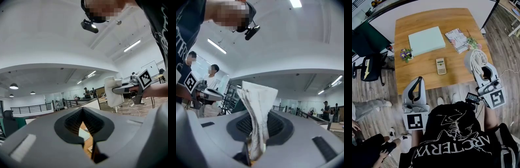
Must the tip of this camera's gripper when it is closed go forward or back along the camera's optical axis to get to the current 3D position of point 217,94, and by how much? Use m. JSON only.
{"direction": "forward", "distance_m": 0.085}

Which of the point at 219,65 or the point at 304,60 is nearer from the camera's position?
the point at 304,60

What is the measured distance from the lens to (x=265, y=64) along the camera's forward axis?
1.726 m

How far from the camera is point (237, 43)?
7.255 ft

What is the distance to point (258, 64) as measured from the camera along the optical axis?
1973 millimetres

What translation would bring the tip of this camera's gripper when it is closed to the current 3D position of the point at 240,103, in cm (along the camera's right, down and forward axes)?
(-59.7, 56.4, 132.9)

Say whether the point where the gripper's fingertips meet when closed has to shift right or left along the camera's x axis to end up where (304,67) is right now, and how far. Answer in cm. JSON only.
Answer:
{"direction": "right", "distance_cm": 108.3}

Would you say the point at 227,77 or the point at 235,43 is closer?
the point at 235,43

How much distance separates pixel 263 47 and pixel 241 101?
2.688 meters

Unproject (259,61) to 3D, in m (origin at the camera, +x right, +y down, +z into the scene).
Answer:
(-0.025, -0.943, 2.004)

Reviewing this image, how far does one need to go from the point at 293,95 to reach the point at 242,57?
5.977m

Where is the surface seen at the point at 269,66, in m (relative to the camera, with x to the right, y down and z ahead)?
(0.320, -0.597, 1.576)

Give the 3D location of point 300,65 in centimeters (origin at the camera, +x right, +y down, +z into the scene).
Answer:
(100.8, -46.2, 99.4)

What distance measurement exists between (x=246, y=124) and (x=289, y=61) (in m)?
1.615

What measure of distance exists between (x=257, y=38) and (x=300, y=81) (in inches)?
155.45

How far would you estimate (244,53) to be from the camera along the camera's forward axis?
2.731 metres

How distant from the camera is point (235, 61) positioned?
3336 mm

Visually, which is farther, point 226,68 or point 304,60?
point 226,68

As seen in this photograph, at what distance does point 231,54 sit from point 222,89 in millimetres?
2424

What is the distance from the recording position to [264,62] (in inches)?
71.42

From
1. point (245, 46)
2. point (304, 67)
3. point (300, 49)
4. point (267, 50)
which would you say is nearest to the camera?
point (304, 67)

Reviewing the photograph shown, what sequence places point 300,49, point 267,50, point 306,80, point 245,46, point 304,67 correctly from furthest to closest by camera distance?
point 306,80 → point 245,46 → point 267,50 → point 300,49 → point 304,67

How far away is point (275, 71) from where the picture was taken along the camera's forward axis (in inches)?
53.75

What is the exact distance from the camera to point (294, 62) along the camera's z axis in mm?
1123

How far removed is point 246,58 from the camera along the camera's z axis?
3.041 metres

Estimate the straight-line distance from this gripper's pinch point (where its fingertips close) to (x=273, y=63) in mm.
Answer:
1669

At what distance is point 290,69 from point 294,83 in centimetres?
313.9
